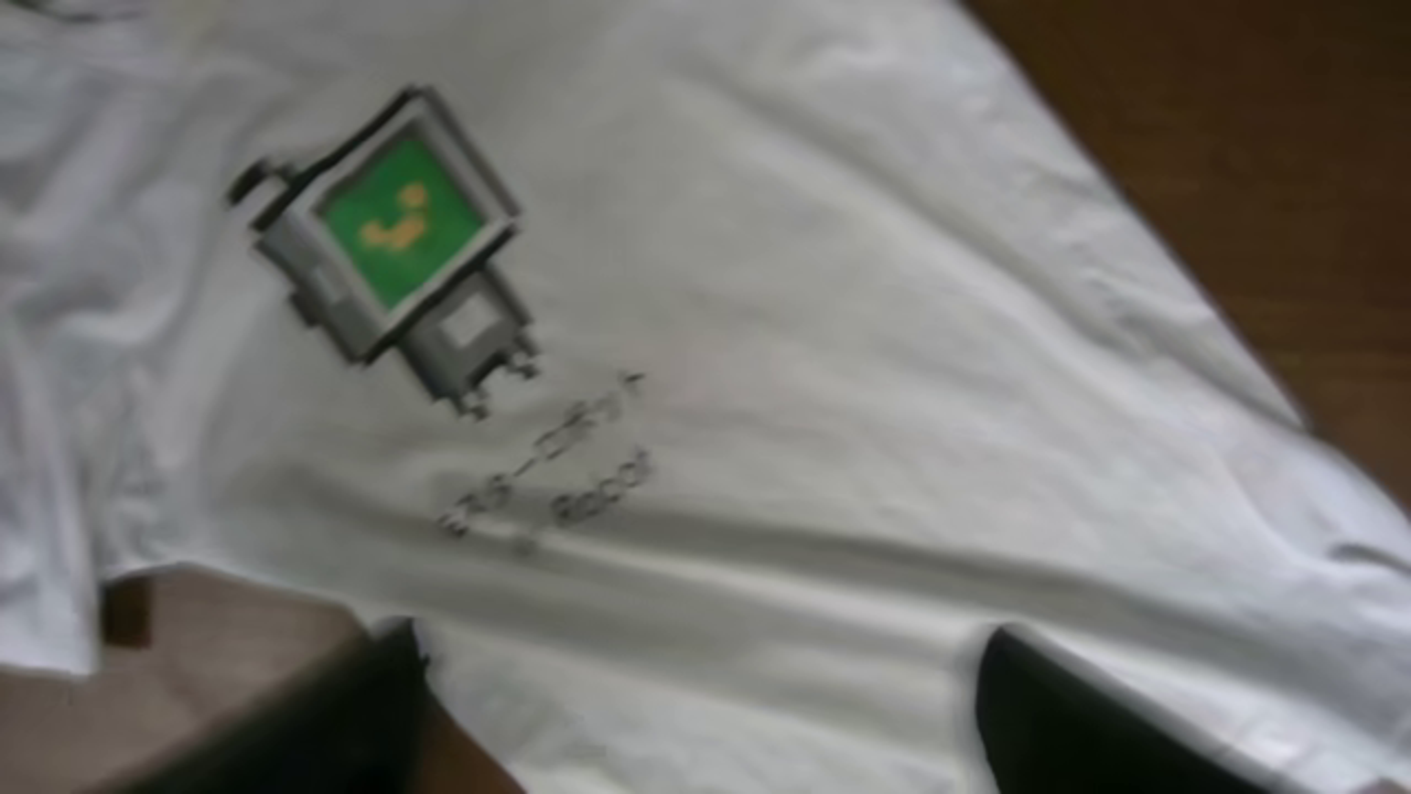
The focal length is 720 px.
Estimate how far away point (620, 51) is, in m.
0.30
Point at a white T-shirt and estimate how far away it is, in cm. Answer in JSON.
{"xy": [898, 422], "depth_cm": 28.9}
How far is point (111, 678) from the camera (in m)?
0.36
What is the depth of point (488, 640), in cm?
32.6
